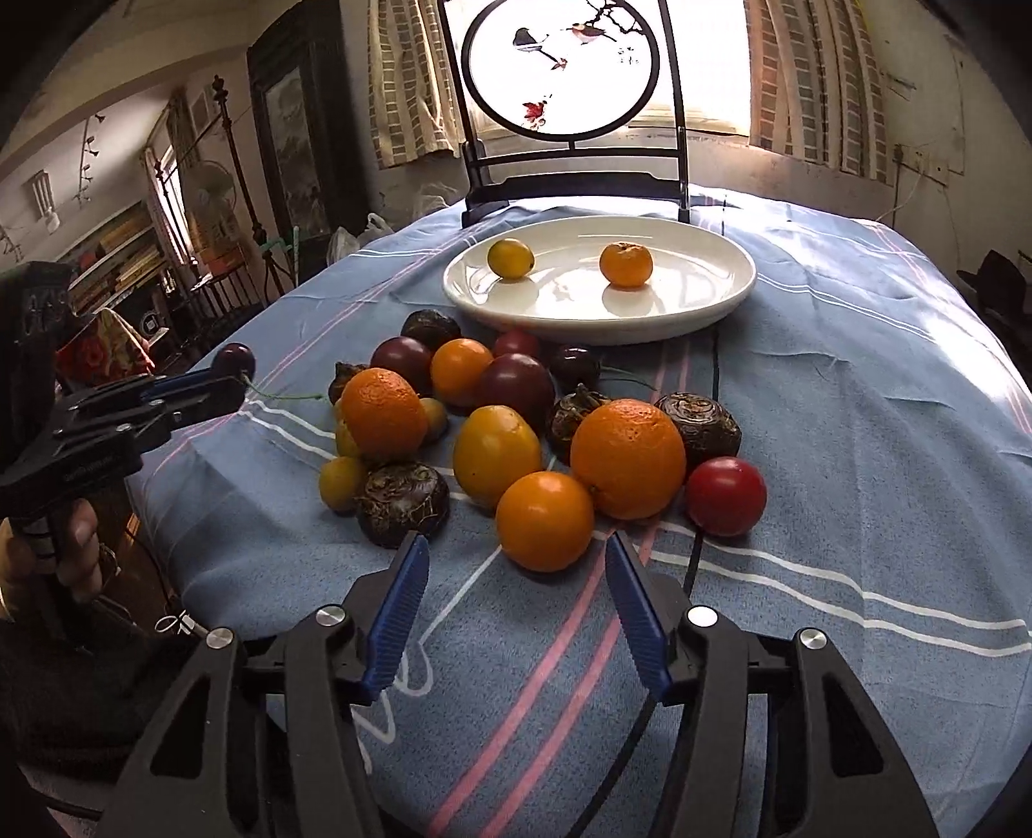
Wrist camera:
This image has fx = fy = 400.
Before the grasp: does the bright orange mandarin at [629, 449] fit within a 2.2 centimeters grip aperture? Answer yes or no. No
At what distance from the camera does the bright orange mandarin at [629, 449] appear? No need to be exact. Tell me briefly. About 13 centimeters from the camera.
Between the red tomato at [725, 493] and the white plate, which is at greater depth? Answer in a sentence. The white plate is the farther one.
